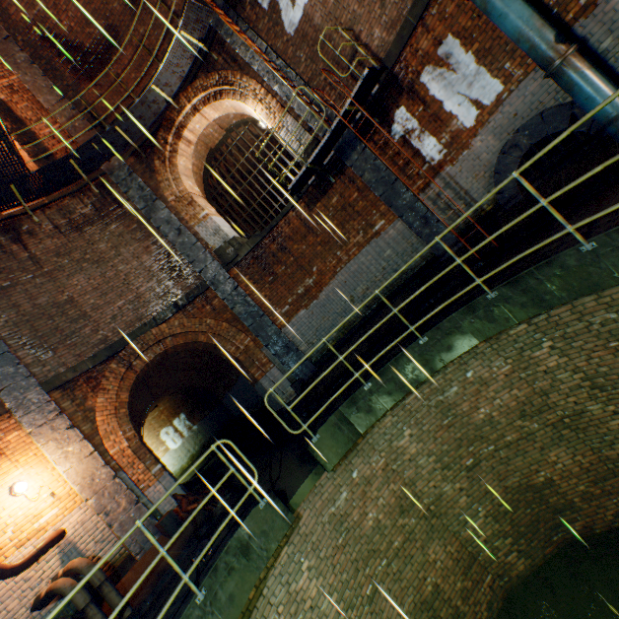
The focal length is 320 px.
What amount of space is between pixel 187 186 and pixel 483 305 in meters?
9.46

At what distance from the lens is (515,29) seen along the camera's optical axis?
5.25 meters

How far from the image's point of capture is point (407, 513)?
639 centimetres

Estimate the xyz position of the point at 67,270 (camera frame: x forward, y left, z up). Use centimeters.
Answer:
(902, 692, 112)

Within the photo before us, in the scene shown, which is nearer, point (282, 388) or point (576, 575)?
point (576, 575)

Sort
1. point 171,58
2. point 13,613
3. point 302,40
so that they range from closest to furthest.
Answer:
point 13,613, point 302,40, point 171,58

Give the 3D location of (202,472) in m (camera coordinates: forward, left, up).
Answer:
(16.77, 5.68, -8.67)

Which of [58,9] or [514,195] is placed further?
[58,9]

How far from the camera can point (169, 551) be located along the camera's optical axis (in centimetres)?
649

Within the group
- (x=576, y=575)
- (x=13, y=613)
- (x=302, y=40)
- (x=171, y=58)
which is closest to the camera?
(x=13, y=613)

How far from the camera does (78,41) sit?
977cm

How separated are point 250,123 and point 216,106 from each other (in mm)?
2505

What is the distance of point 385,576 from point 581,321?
225 inches

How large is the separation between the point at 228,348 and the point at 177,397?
563 inches

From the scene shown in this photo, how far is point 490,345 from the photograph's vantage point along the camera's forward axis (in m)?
5.88

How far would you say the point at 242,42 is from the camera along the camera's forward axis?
8.74 metres

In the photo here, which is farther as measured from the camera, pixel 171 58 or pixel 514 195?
pixel 171 58

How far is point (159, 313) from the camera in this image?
931cm

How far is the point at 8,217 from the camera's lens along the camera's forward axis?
888cm

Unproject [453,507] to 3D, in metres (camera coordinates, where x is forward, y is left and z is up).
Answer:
(6.48, -2.97, -4.06)

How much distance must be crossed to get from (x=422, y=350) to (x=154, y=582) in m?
6.51

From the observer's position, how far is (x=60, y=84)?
32.5 ft

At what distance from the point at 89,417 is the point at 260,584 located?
554 cm
